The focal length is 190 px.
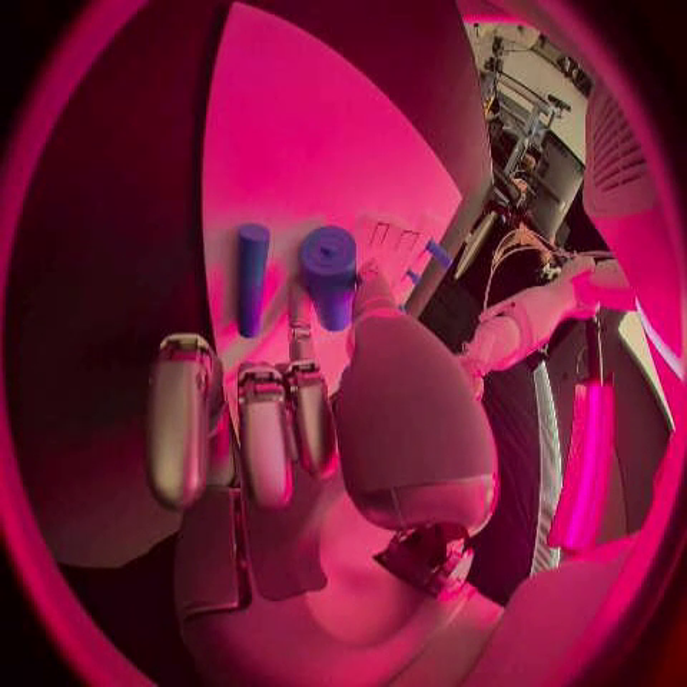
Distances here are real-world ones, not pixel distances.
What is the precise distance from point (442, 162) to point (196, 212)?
23.6 centimetres

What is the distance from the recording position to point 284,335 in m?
0.15

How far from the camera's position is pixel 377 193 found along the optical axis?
12.8 cm

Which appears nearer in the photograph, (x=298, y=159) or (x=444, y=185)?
(x=298, y=159)

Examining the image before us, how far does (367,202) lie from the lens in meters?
0.13

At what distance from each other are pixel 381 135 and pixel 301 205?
0.224 ft

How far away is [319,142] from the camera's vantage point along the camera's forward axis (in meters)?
0.08

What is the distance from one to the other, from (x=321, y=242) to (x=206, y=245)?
0.06 meters

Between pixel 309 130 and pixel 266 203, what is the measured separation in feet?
0.12

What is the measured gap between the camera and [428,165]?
14.9 centimetres

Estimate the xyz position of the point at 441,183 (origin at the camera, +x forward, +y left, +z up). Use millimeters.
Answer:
(189, -127, 157)

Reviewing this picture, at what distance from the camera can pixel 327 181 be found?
0.311 feet

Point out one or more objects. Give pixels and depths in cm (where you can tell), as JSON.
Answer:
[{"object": "thin blue peg", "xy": [252, 279], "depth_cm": 8.1}, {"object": "short blue cylinder", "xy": [331, 274]}]

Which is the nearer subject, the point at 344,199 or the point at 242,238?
the point at 242,238

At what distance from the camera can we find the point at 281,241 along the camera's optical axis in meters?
0.10

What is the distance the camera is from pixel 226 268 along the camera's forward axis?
0.08 metres

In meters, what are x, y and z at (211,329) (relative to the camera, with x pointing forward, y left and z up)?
(0.099, 0.075, 0.005)
